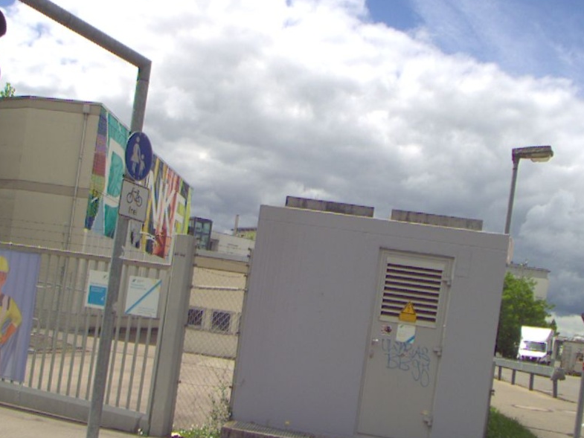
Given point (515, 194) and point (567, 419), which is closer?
point (515, 194)

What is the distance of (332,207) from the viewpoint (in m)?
9.41

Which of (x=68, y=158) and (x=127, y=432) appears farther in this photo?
(x=68, y=158)

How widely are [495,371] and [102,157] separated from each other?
1190 inches

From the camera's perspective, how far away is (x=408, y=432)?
8.60 m

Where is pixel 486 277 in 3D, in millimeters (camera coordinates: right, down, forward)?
(2278, 684, 8781)

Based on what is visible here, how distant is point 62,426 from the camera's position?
8404 mm

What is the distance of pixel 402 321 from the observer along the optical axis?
28.9 ft

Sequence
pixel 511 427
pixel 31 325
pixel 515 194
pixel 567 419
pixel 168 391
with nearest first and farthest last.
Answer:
pixel 168 391 < pixel 31 325 < pixel 511 427 < pixel 515 194 < pixel 567 419

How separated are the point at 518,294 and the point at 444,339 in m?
73.3

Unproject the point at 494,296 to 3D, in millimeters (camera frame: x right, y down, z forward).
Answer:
(2367, 891, 8757)

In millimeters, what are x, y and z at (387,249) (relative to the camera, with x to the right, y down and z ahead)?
(1143, 367, 8943)

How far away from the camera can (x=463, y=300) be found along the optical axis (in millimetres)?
8781

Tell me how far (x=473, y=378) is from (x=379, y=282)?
5.09ft

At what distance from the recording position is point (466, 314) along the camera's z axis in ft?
28.7

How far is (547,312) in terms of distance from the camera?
259ft

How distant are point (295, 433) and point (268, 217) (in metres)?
2.54

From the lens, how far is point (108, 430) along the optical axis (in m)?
8.48

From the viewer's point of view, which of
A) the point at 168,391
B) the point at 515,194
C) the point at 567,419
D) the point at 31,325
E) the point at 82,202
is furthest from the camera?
the point at 82,202

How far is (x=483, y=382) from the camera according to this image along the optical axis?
864 centimetres

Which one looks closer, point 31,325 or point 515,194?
point 31,325

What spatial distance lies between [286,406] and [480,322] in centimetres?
251

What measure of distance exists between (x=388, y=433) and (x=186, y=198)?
46.9 m
